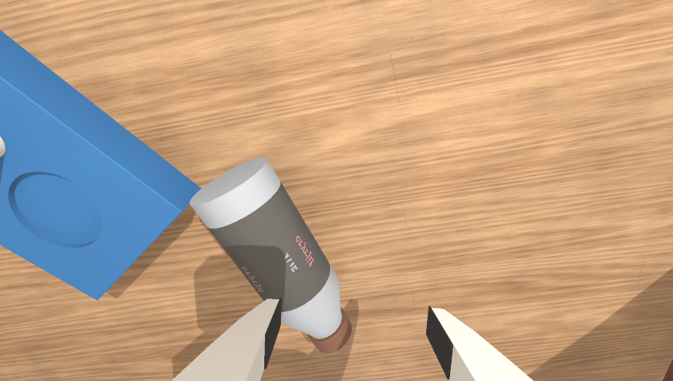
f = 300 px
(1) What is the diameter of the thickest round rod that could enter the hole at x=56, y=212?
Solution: around 0.049 meters
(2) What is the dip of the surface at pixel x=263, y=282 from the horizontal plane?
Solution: around 13 deg
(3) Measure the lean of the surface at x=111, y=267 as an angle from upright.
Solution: around 90 deg
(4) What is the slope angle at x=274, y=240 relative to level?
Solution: around 33 deg
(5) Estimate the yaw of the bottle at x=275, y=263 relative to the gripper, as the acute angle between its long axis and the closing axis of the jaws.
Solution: around 62 deg
